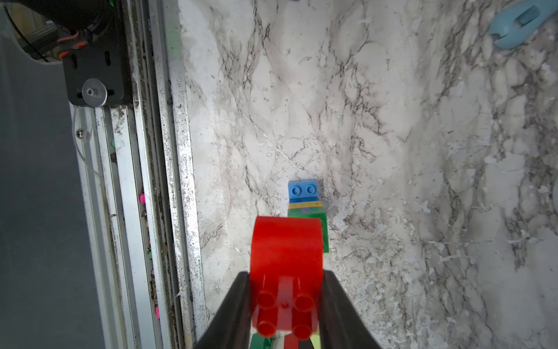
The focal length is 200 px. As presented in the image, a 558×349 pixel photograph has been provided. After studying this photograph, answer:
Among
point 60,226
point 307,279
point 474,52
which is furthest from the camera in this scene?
point 60,226

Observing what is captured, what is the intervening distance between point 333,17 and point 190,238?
30.7cm

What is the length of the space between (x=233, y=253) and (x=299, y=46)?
24.2 cm

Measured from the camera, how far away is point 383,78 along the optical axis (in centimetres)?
21.7

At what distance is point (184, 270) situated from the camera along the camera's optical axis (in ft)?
0.894

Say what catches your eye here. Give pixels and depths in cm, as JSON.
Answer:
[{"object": "rounded red brick", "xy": [286, 251], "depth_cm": 8.4}]

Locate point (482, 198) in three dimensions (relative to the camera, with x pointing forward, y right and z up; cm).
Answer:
(22.1, 22.9, -2.7)

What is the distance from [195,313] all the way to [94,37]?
0.341 m

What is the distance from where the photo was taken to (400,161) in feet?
0.732

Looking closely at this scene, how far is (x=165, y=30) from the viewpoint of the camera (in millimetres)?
247

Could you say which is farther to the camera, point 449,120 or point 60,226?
point 60,226

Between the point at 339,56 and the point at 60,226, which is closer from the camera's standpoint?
the point at 339,56

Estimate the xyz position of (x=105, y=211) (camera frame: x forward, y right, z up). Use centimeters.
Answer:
(24.3, -21.9, -4.4)

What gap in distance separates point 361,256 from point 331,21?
253 mm

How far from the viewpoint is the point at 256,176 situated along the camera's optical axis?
23.6cm

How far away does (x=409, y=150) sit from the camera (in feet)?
0.727

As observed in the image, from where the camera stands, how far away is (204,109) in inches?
9.17

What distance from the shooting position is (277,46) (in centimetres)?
22.1
